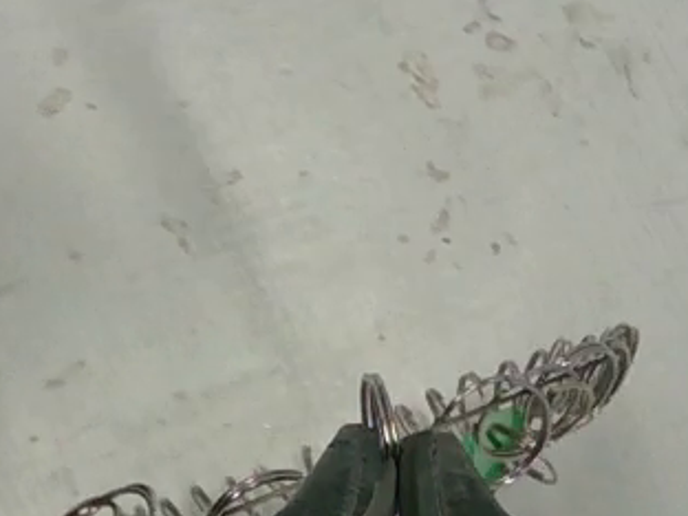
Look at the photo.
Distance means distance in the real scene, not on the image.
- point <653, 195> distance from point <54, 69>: 209 mm
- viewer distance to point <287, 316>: 314 mm
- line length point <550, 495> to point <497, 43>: 159 mm
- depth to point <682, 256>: 331 mm
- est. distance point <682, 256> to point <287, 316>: 140 mm
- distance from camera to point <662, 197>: 336 mm
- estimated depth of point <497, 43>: 345 mm
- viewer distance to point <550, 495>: 306 mm
